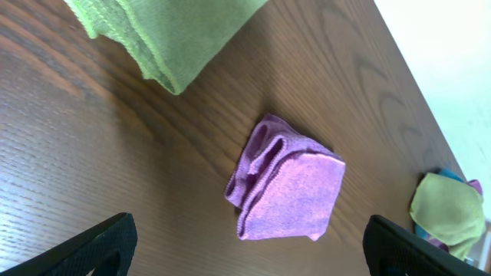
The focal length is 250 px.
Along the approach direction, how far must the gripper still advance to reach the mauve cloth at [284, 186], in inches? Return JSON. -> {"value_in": 5.7}
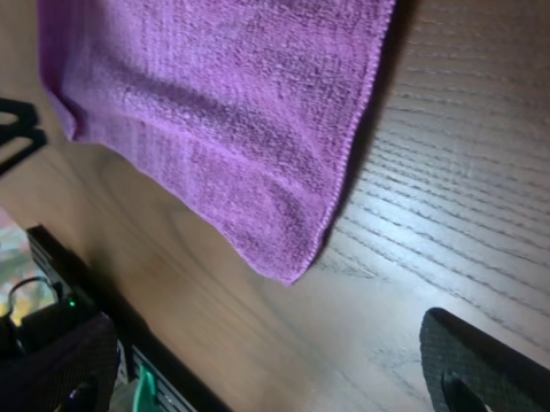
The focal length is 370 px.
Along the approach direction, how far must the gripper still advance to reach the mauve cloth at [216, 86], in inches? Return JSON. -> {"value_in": 6.2}
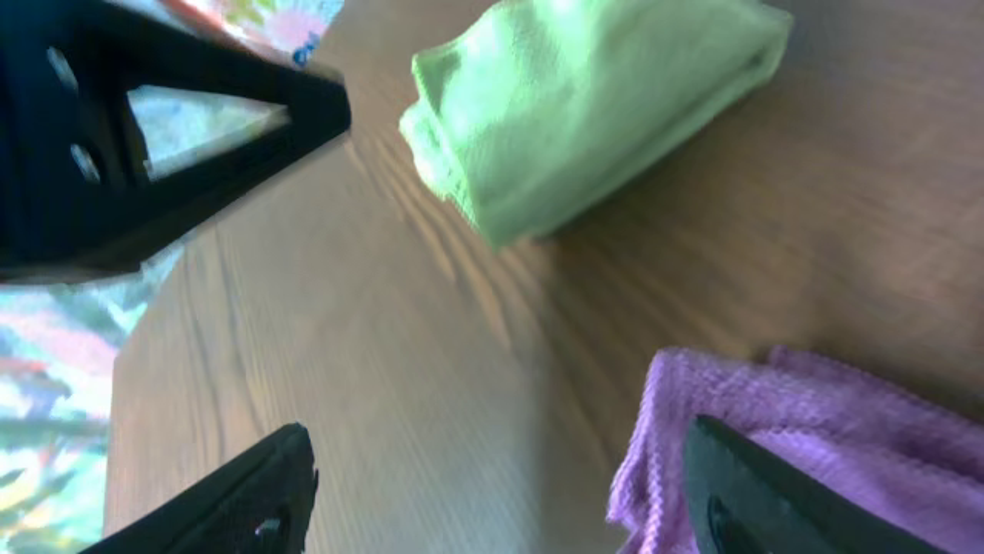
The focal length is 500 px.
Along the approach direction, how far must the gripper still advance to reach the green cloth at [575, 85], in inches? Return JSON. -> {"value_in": 6.7}
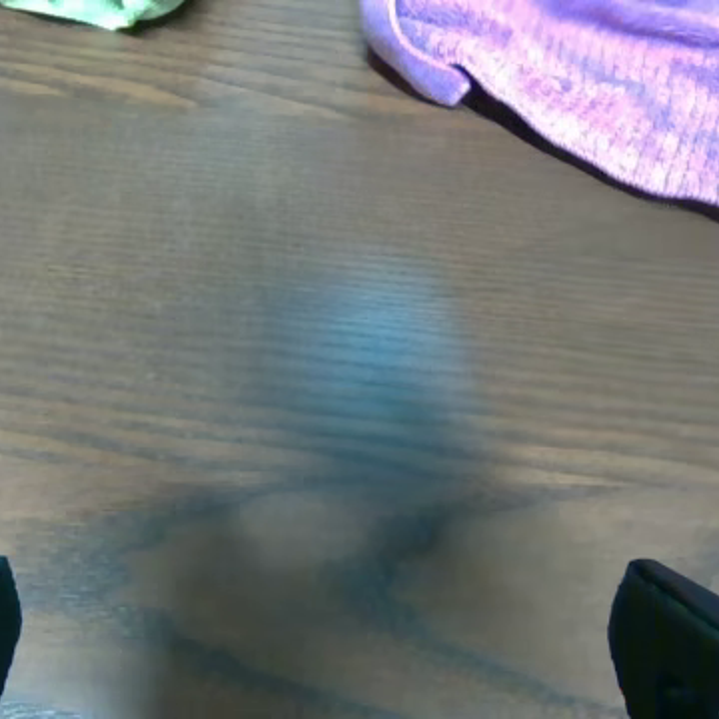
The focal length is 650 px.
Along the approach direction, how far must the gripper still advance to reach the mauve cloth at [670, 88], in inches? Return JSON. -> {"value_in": 11.2}
